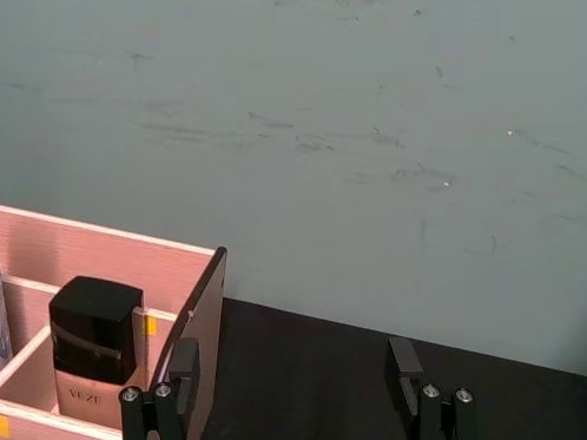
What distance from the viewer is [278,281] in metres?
0.47

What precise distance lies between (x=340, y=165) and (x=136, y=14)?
0.21 meters

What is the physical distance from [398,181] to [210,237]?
0.615 feet

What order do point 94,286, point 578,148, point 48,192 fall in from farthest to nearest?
point 48,192, point 578,148, point 94,286

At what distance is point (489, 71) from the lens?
14.07 inches

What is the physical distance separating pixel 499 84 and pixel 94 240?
0.32 meters

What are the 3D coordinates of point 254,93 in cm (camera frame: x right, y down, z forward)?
(-3.4, -10.7, 38.9)

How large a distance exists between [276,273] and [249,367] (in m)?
0.10

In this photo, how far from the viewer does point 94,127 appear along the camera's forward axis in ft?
1.39

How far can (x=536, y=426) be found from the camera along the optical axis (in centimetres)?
38.3

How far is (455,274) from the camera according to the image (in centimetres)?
43.7

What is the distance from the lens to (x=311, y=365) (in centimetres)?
40.1

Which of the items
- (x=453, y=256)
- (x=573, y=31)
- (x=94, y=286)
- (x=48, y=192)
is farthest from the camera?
(x=48, y=192)

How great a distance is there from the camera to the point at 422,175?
400 millimetres

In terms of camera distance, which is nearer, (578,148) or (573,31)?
(573,31)

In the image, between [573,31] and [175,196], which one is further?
[175,196]

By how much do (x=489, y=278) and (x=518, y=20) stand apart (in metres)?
0.22

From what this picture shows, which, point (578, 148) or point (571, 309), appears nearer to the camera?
point (578, 148)

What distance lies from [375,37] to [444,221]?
0.555ft

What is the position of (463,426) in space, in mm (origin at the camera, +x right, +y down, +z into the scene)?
(46, 56, 129)

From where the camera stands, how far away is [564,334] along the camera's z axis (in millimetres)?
449

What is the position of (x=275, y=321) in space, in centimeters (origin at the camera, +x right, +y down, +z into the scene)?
(-1.8, 9.6, 44.5)

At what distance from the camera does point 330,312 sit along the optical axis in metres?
0.47
